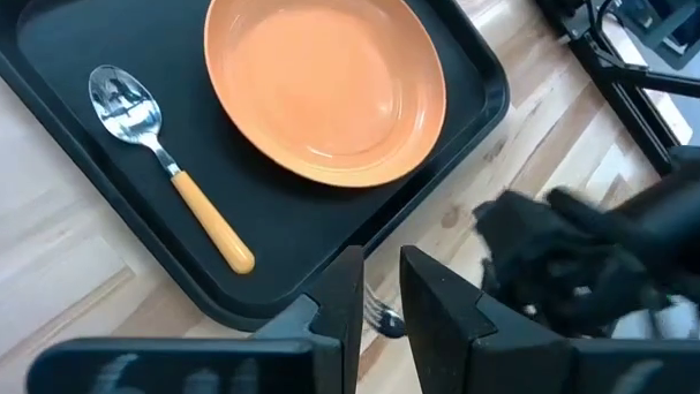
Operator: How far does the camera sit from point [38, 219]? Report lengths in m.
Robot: About 0.263 m
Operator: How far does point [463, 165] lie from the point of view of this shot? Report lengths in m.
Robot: About 0.450 m
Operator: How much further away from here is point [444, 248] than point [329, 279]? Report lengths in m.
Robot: About 0.328 m
